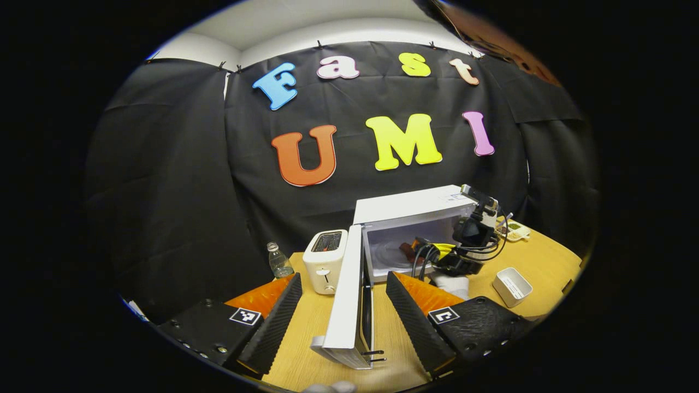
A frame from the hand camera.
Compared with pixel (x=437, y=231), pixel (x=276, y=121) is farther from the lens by 146 mm.
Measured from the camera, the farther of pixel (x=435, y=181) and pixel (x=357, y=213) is pixel (x=435, y=181).
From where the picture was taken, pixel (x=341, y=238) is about 505 mm away.
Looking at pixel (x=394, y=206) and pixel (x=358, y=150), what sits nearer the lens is pixel (x=394, y=206).
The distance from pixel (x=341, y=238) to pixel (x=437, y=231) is 336 mm.
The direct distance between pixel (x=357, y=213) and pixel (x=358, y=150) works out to 389 mm.
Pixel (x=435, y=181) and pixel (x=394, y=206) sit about 419 mm from each other.
